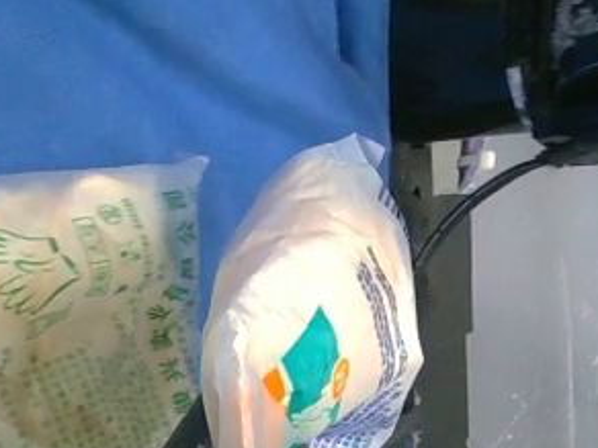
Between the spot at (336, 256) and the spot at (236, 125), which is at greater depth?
spot at (236, 125)
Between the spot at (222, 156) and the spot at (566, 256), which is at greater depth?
spot at (566, 256)
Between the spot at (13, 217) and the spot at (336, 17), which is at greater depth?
spot at (336, 17)
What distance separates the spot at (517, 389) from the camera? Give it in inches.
16.8
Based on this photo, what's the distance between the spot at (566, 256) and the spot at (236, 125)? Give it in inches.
12.8
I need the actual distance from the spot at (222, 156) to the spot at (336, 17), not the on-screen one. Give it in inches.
2.9
